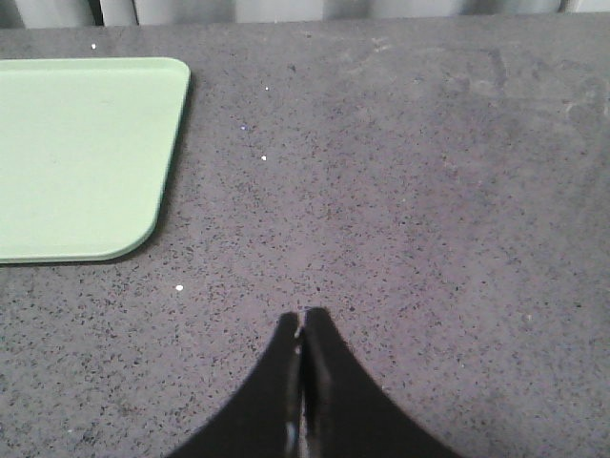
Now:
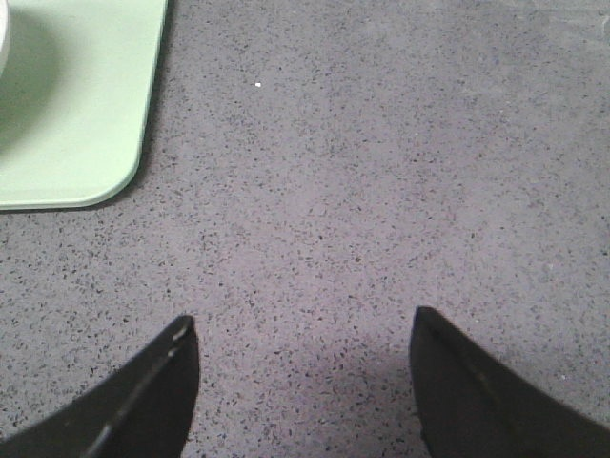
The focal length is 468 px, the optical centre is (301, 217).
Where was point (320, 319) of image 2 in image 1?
hidden
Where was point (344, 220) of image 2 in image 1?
[340, 274]
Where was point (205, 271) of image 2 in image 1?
[211, 318]
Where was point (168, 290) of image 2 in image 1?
[176, 335]
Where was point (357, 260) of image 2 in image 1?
[352, 309]
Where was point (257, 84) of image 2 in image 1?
[263, 157]
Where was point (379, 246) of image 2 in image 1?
[372, 297]
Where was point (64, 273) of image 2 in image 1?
[82, 319]
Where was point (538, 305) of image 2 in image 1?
[518, 352]
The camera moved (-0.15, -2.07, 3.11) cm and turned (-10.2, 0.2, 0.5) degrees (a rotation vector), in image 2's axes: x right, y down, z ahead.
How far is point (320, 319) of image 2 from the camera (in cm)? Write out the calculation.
Match in image 1: hidden, so can't triangulate
Depth ≈ 26.2 cm
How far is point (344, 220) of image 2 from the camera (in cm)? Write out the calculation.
Match in image 1: (340, 274)
Lens distortion: small
With the camera's turn undone = (340, 274) rotated by (10.2, -0.2, -0.5) degrees = (338, 190)
Parallax in y = 190 - 220 = -30 px
Pixels from centre = 190 - 217 = -27 px
Depth = (focal length × move down - pixels from centre × move ahead) / parallax = (468 × (-2.07) - (-27) × 3.11) / (-30) = (-968.76 - (-83.97)) / (-30) = -884.79 / (-30) = 29.5 cm
